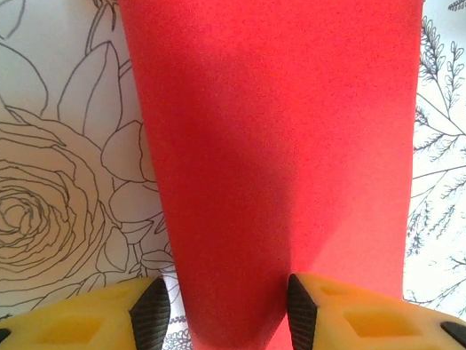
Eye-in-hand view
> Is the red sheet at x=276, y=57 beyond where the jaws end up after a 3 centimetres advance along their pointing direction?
No.
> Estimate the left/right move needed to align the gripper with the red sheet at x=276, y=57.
Right 1.2 centimetres.
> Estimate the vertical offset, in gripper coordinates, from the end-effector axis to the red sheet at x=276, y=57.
Up 5.8 centimetres.
